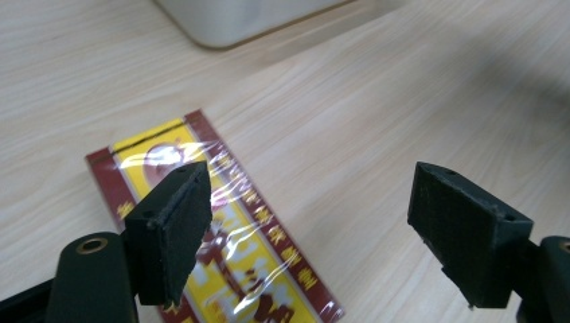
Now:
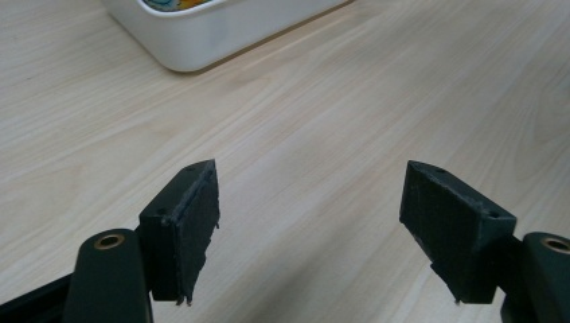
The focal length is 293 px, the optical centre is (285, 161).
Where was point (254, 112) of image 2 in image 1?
[280, 92]
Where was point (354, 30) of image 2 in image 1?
[374, 21]
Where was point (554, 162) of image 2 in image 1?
[546, 162]
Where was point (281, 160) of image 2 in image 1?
[306, 141]
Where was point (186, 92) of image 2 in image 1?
[214, 66]
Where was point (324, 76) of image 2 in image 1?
[346, 63]
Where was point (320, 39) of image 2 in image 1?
[342, 27]
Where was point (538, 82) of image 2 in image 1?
[538, 89]
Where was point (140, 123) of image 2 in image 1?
[170, 93]
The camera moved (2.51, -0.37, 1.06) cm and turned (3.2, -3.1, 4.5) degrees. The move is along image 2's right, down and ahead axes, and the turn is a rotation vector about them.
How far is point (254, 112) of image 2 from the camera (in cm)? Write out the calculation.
Same point in image 1: (280, 92)
Lens distortion: small
Corrected for the turn = (280, 92) rotated by (-3.2, 3.1, -4.5) degrees = (291, 109)
Parallax in x = 291 - 254 = 37 px
Pixels from centre = 291 - 285 = 6 px
Depth = (focal length · move right - pixels from centre · move ahead) / parallax = (293 · 2.51 - 6 · 1.06) / 37 = (735.43 - 6.36) / 37 = 729.07 / 37 = 19.7 cm
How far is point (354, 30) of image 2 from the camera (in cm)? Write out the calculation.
Same point in image 1: (374, 21)
Lens distortion: small
Corrected for the turn = (374, 21) rotated by (-3.2, 3.1, -4.5) degrees = (378, 31)
Parallax in x = 378 - 354 = 24 px
Pixels from centre = 378 - 285 = 93 px
Depth = (focal length · move right - pixels from centre · move ahead) / parallax = (293 · 2.51 - 93 · 1.06) / 24 = (735.43 - 98.58) / 24 = 636.85 / 24 = 26.5 cm
